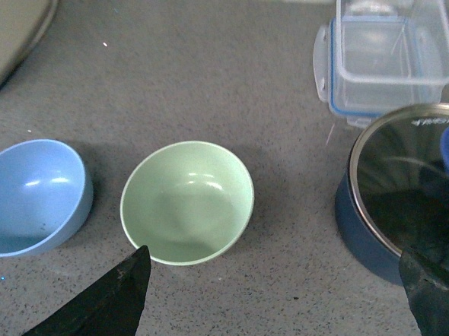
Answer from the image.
The distance separating the blue bowl at (46, 188) from the fingertips is 0.364 metres.
In the gripper's forward direction, the gap from the tips to the green bowl at (186, 205) measures 0.221 metres.
Relative to the jaws, the side-to-side position of the green bowl at (186, 205) is 0.076 metres to the left.
